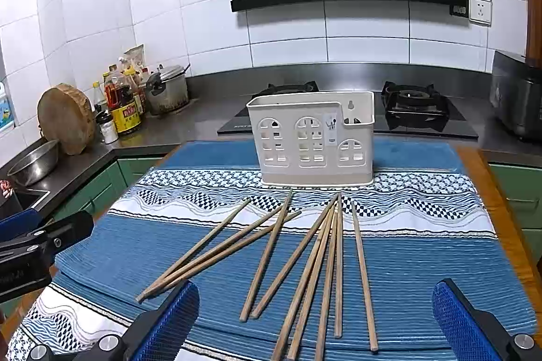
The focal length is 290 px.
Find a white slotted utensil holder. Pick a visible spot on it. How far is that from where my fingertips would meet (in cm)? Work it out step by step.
Where the fingertips would meet: at (315, 281), depth ≈ 12.9 cm
White slotted utensil holder: at (313, 139), depth ≈ 43.4 cm
Ahead = object depth - fingertip depth = 43.4 - 12.9 = 30.5 cm
Right of the fingertips ≈ -0.1 cm
Down from the fingertips ≈ -13.1 cm
Distance = √(ahead² + right² + down²) = √(30.5² + (-0.1)² + (-13.1)²) = 33.2 cm
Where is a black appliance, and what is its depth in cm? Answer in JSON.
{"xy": [534, 101], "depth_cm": 57.6}
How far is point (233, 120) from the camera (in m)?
0.89
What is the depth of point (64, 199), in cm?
66.1
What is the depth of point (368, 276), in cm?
31.7
